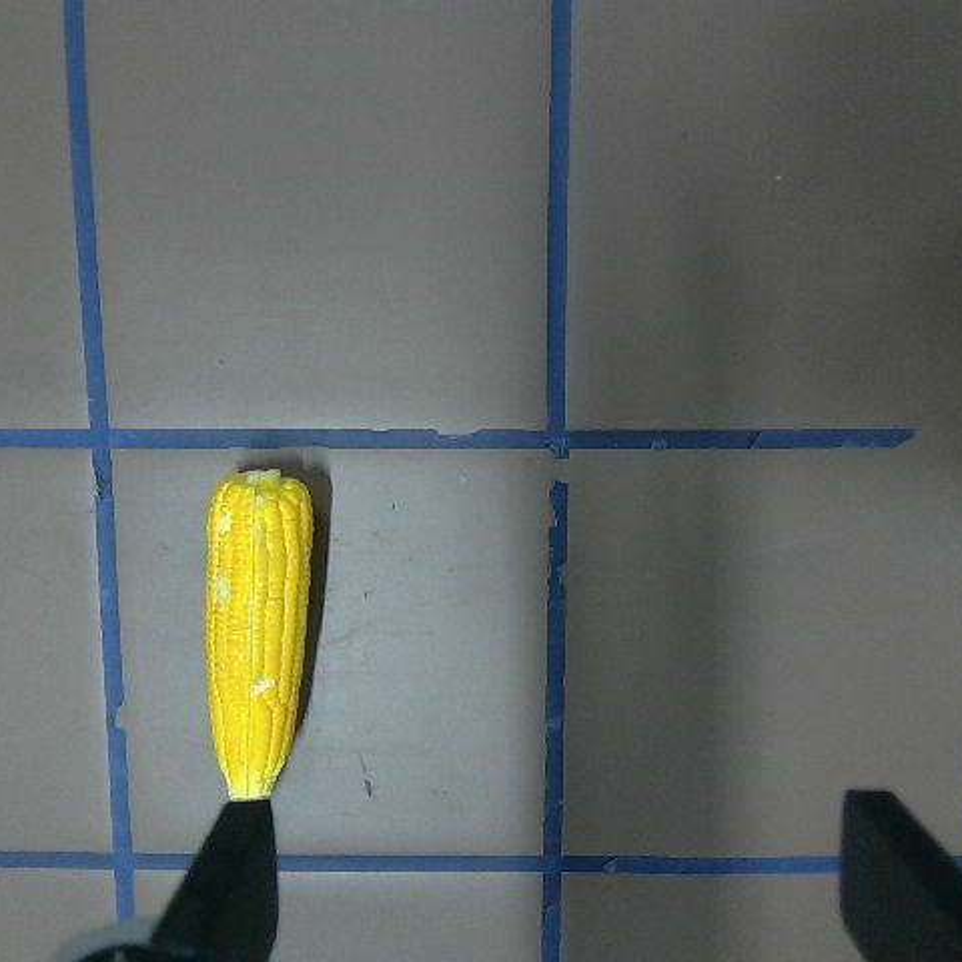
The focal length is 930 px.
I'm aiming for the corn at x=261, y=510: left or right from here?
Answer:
left
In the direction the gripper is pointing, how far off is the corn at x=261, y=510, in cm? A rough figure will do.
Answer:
29 centimeters
